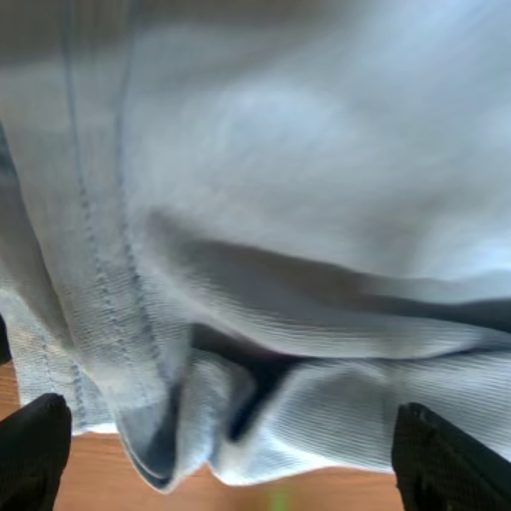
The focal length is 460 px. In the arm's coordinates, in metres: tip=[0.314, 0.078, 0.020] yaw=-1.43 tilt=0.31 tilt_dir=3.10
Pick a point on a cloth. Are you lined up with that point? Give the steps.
Cloth: pixel (325, 203)
Going straight down, the gripper lands at: (236, 336)
Error right in the image ≈ 0.016 m
Error up in the image ≈ 0.036 m
Image right, in the arm's axes = (cos(yaw), sin(yaw)) = (cos(-1.43), sin(-1.43)) = (0.140, -0.990)
Image up, in the arm's axes = (-sin(yaw), cos(yaw)) = (0.990, 0.140)
Move = error right × image right + error up × image up = 0.016 × (0.140, -0.990) + 0.036 × (0.990, 0.140) = (0.038, -0.011) m
Target = tip + move = (0.314, 0.078) + (0.038, -0.011) = (0.352, 0.067) m
Distance to move = √(0.038² + (-0.011)²) = 0.040 m
Lined up (within 0.02 m)? 0.040 ≥ 0.02, so no
